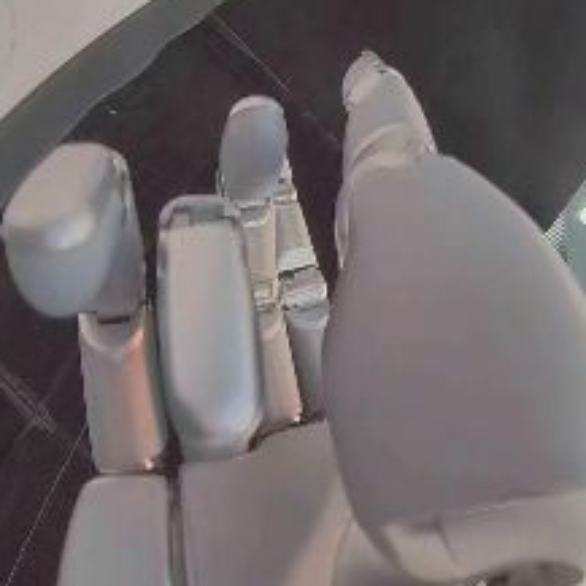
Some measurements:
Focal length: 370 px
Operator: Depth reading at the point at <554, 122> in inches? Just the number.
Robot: 36.1
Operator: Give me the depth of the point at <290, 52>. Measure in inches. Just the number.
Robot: 34.0
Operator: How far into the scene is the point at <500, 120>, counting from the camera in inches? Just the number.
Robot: 37.3
